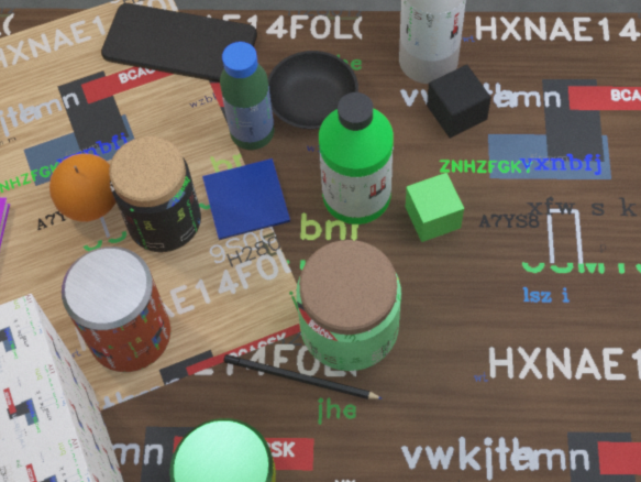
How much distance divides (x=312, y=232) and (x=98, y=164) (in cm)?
20.7

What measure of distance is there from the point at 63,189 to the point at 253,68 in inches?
8.07

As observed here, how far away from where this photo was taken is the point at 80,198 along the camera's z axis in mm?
1048

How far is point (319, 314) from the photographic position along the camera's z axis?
0.941 m

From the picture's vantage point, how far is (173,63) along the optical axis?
3.807 feet

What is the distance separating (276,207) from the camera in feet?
3.572

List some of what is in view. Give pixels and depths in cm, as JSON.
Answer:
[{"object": "cube", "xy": [459, 100], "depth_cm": 108.8}, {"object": "tile", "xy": [245, 199], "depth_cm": 109.4}, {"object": "pencil", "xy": [299, 378], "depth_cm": 101.2}, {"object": "can", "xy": [222, 472], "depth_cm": 95.0}]

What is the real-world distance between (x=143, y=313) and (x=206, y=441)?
0.120m

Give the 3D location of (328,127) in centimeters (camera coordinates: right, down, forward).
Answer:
(0.7, -9.8, 99.1)

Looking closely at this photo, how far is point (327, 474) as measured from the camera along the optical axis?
981 mm

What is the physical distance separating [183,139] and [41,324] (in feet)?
1.154

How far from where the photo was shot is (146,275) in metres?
0.947

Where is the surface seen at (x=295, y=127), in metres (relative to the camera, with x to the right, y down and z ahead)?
(-0.025, -0.112, 1.133)

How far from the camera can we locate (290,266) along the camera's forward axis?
106.7 cm

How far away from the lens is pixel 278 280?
3.481 ft
